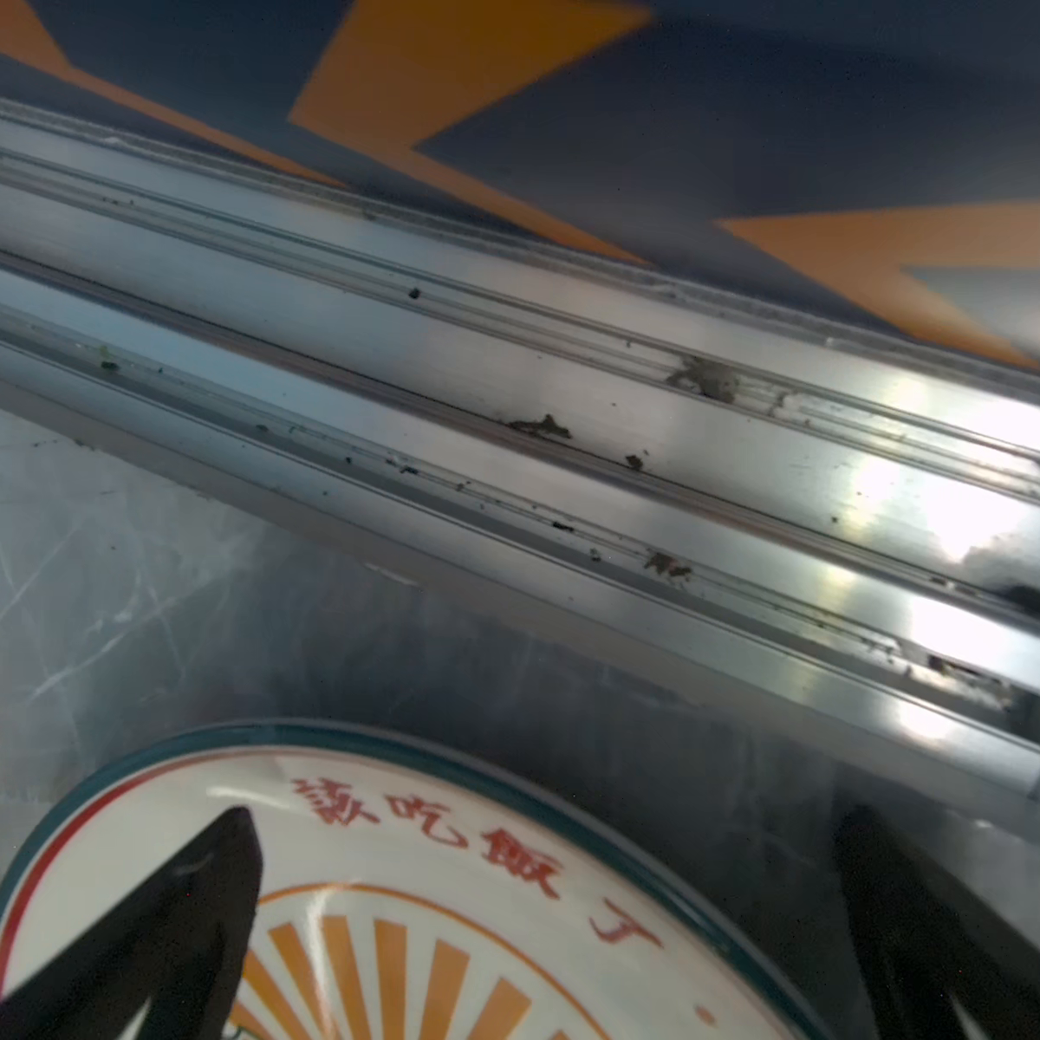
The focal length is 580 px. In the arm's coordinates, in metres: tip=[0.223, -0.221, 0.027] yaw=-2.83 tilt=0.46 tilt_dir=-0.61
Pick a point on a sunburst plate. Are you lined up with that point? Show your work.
Sunburst plate: at (420, 900)
Spot straight below the gripper: (540, 837)
Gap right in the picture ≈ -0.024 m
Gap up in the picture ≈ -0.018 m
Picture right, in the arm's axes = (cos(yaw), sin(yaw)) = (cos(-2.83), sin(-2.83)) = (-0.952, -0.307)
Picture up, in the arm's axes = (-sin(yaw), cos(yaw)) = (0.307, -0.952)
Move = gap right · picture right + gap up · picture up = -0.024 · (-0.952, -0.307) + (-0.018) · (0.307, -0.952) = (0.017, 0.025) m
Target = tip + move = (0.223, -0.221) + (0.017, 0.025) = (0.240, -0.196) m
Distance to move = √(0.017² + 0.025²) = 0.030 m
Lined up (within 0.02 m)? 0.030 ≥ 0.02, so no
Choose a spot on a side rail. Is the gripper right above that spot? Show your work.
Side rail: at (546, 432)
Spot straight below the gripper: (540, 837)
Gap right in the picture ≈ -0.009 m
Gap up in the picture ≈ 0.061 m
Picture right, in the arm's axes = (cos(yaw), sin(yaw)) = (cos(-2.83), sin(-2.83)) = (-0.952, -0.307)
Picture up, in the arm's axes = (-sin(yaw), cos(yaw)) = (0.307, -0.952)
Move = gap right · picture right + gap up · picture up = -0.009 · (-0.952, -0.307) + 0.061 · (0.307, -0.952) = (0.027, -0.055) m
Target = tip + move = (0.223, -0.221) + (0.027, -0.055) = (0.250, -0.276) m
Distance to move = √(0.027² + (-0.055)²) = 0.061 m
Lined up (within 0.02 m)? 0.061 ≥ 0.02, so no
